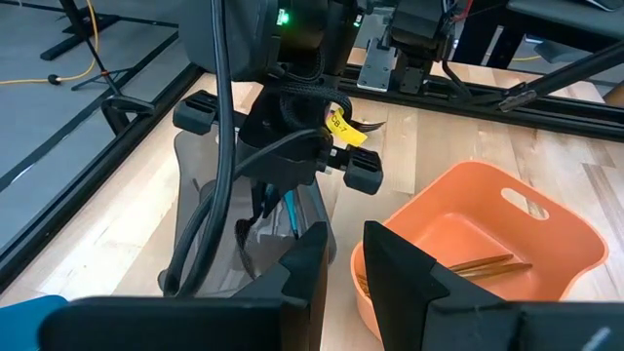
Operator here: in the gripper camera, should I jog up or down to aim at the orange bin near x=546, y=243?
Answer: down
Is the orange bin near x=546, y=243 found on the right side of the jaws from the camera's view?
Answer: yes
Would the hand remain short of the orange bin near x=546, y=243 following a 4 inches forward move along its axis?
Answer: yes
